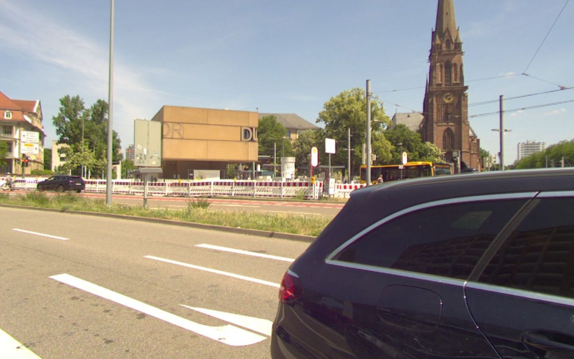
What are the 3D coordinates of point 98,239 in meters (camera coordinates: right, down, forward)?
(-4.29, 1.32, 9.32)

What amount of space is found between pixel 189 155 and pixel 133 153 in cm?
2402

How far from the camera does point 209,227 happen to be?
10649 millimetres

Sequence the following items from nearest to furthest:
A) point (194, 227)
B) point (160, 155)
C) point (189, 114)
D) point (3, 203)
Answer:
point (194, 227) < point (160, 155) < point (3, 203) < point (189, 114)

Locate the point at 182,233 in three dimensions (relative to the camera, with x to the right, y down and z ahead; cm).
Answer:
(-264, 129, 1031)

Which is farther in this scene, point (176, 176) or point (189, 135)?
point (176, 176)

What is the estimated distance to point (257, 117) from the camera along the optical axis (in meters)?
40.8

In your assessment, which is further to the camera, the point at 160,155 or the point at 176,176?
the point at 176,176

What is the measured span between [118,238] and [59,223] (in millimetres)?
4234

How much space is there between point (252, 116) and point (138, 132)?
26.5 metres

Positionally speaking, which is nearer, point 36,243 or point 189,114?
point 36,243

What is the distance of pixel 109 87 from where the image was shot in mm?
16011

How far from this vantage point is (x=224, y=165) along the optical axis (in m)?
43.6

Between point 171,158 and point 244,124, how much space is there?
7.70 meters

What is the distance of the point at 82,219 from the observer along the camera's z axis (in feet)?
44.6

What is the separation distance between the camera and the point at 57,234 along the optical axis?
1002cm

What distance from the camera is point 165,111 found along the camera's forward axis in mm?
37126

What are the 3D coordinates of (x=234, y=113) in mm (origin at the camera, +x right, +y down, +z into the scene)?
(-5294, -6105, 39845)

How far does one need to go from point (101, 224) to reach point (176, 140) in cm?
2642

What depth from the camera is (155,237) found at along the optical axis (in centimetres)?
955

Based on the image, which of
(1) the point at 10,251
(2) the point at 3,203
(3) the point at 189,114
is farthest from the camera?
(3) the point at 189,114

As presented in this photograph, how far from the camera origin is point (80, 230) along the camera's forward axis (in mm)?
10876

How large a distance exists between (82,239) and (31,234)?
188 centimetres
